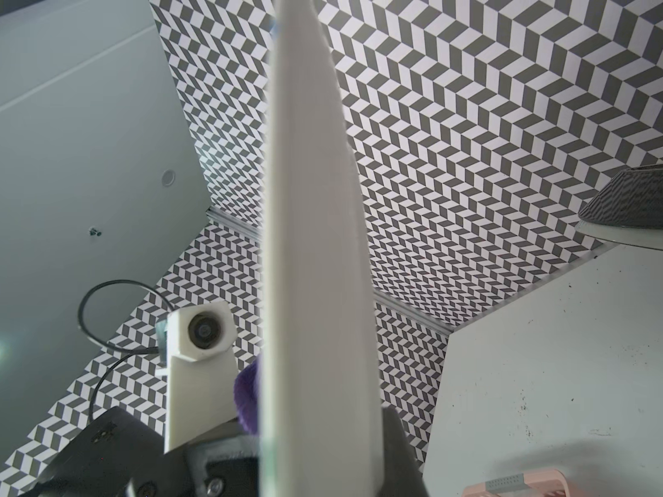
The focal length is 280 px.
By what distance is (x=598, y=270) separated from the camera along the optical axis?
0.449 m

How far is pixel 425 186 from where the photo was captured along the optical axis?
540 millimetres

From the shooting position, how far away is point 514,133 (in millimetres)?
401

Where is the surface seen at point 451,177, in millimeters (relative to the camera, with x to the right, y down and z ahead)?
(221, -121, 500)

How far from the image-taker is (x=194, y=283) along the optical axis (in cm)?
85.4

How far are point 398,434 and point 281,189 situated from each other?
0.250 feet

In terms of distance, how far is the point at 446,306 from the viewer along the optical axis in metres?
0.801

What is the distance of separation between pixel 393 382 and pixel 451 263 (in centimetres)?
38.5

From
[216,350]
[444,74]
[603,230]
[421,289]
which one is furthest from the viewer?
[421,289]

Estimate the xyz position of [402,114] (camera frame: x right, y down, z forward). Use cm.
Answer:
(11.6, -20.1, 44.8)

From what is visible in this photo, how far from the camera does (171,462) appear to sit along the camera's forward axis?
13.7cm

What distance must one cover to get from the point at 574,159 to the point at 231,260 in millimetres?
854

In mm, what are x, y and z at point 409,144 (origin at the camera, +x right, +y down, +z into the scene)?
(138, -168, 483)

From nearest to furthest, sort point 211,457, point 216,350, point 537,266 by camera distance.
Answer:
point 211,457, point 216,350, point 537,266

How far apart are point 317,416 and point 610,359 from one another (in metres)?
0.522

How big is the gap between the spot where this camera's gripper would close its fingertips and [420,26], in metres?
0.419

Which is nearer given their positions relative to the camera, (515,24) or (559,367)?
(515,24)

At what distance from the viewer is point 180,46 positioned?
1.784ft

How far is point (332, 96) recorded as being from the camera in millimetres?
85

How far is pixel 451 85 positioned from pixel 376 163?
187mm

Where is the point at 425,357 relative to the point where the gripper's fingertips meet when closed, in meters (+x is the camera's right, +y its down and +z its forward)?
(0.293, 0.268, 0.760)

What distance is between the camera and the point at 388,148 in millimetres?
508

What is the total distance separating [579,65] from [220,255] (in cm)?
89.3

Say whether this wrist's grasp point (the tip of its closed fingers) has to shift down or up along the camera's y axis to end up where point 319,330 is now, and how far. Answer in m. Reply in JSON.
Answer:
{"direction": "up", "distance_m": 0.035}

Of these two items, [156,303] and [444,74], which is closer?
[444,74]

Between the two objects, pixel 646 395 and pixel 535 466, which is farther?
pixel 535 466

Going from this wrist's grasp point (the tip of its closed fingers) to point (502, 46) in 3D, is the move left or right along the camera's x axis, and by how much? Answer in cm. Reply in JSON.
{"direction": "right", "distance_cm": 20.3}
